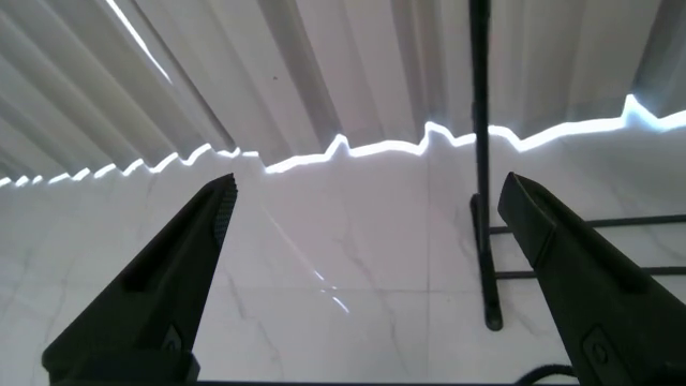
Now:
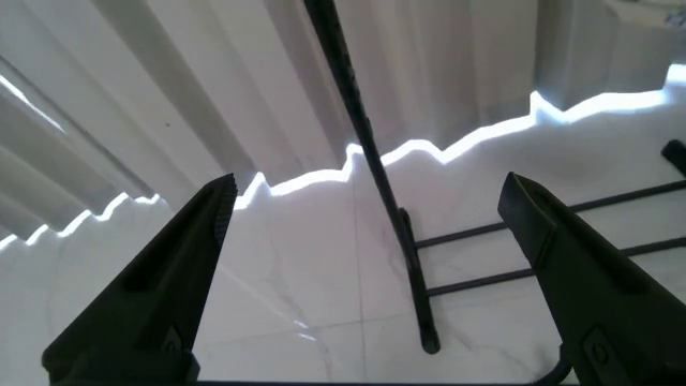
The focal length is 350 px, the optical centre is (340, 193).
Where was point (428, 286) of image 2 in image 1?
[496, 270]
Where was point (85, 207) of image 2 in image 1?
[174, 150]
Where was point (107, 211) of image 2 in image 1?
[192, 158]
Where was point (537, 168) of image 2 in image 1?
[621, 173]
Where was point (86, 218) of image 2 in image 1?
[173, 160]
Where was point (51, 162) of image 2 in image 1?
[153, 107]
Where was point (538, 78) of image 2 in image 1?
[639, 81]
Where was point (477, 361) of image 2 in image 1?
[537, 343]
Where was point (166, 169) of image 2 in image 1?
[254, 127]
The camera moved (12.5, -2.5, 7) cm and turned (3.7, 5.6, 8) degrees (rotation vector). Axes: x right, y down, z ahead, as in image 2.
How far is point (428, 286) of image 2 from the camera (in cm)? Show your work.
Same point in image 1: (496, 270)
Lens distortion: small
With the camera's turn undone = (496, 270) rotated by (-3.7, -5.6, -8) degrees = (469, 271)
Parallax in x = 469 - 428 = 41 px
Pixels from centre = 469 - 340 = 129 px
Depth = (focal length * move right - pixels from centre * move ahead) / parallax = (350 * 12.5 - 129 * 7) / 41 = (4375 - 903) / 41 = 3472 / 41 = 84.7 cm
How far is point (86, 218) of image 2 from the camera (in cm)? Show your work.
Same point in image 1: (173, 160)
Lens distortion: small
With the camera's turn undone = (173, 160) rotated by (-3.7, -5.6, -8) degrees = (128, 209)
Parallax in x = 128 - 86 = 42 px
Pixels from centre = 128 - 340 = -212 px
Depth = (focal length * move right - pixels from centre * move ahead) / parallax = (350 * 12.5 - (-212) * 7) / 42 = (4375 - (-1484)) / 42 = 5859 / 42 = 139.5 cm
